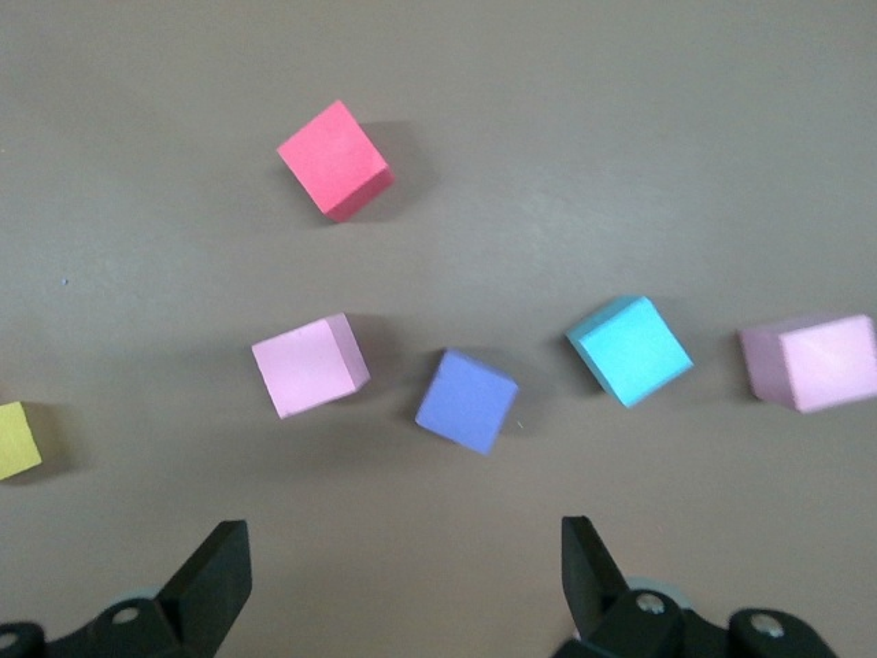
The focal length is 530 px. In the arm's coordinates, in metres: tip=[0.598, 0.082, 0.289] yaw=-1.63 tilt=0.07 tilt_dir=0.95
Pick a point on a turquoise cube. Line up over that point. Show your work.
Turquoise cube: at (625, 342)
Spot straight below the gripper: (442, 386)
Error right in the picture ≈ 0.134 m
Error up in the picture ≈ 0.033 m
Picture right, in the arm's axes = (cos(yaw), sin(yaw)) = (cos(-1.63), sin(-1.63)) = (-0.059, -0.998)
Picture up, in the arm's axes = (-sin(yaw), cos(yaw)) = (0.998, -0.059)
Move = error right * picture right + error up * picture up = 0.134 * (-0.059, -0.998) + 0.033 * (0.998, -0.059) = (0.025, -0.136) m
Target = tip + move = (0.598, 0.082) + (0.025, -0.136) = (0.623, -0.054) m
Distance to move = sqrt(0.025^2 + (-0.136)^2) = 0.138 m
Lined up already (within 0.02 m)? 0.138 >= 0.02, so no
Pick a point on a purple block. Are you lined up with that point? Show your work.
Purple block: at (470, 396)
Spot straight below the gripper: (442, 386)
Error right in the picture ≈ 0.020 m
Error up in the picture ≈ -0.008 m
Picture right, in the arm's axes = (cos(yaw), sin(yaw)) = (cos(-1.63), sin(-1.63)) = (-0.059, -0.998)
Picture up, in the arm's axes = (-sin(yaw), cos(yaw)) = (0.998, -0.059)
Move = error right * picture right + error up * picture up = 0.020 * (-0.059, -0.998) + (-0.008) * (0.998, -0.059) = (-0.009, -0.019) m
Target = tip + move = (0.598, 0.082) + (-0.009, -0.019) = (0.589, 0.063) m
Distance to move = sqrt((-0.009)^2 + (-0.019)^2) = 0.021 m
Lined up (within 0.02 m)? 0.021 >= 0.02, so no
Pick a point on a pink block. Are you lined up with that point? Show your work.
Pink block: at (330, 154)
Spot straight below the gripper: (442, 386)
Error right in the picture ≈ -0.080 m
Error up in the picture ≈ 0.171 m
Picture right, in the arm's axes = (cos(yaw), sin(yaw)) = (cos(-1.63), sin(-1.63)) = (-0.059, -0.998)
Picture up, in the arm's axes = (-sin(yaw), cos(yaw)) = (0.998, -0.059)
Move = error right * picture right + error up * picture up = -0.080 * (-0.059, -0.998) + 0.171 * (0.998, -0.059) = (0.175, 0.070) m
Target = tip + move = (0.598, 0.082) + (0.175, 0.070) = (0.773, 0.152) m
Distance to move = sqrt(0.175^2 + 0.070^2) = 0.188 m
Lined up (within 0.02 m)? 0.188 >= 0.02, so no
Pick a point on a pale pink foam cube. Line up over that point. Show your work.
Pale pink foam cube: at (814, 362)
Spot straight below the gripper: (442, 386)
Error right in the picture ≈ 0.270 m
Error up in the picture ≈ 0.017 m
Picture right, in the arm's axes = (cos(yaw), sin(yaw)) = (cos(-1.63), sin(-1.63)) = (-0.059, -0.998)
Picture up, in the arm's axes = (-sin(yaw), cos(yaw)) = (0.998, -0.059)
Move = error right * picture right + error up * picture up = 0.270 * (-0.059, -0.998) + 0.017 * (0.998, -0.059) = (0.001, -0.270) m
Target = tip + move = (0.598, 0.082) + (0.001, -0.270) = (0.599, -0.188) m
Distance to move = sqrt(0.001^2 + (-0.270)^2) = 0.270 m
Lined up already (within 0.02 m)? 0.270 >= 0.02, so no
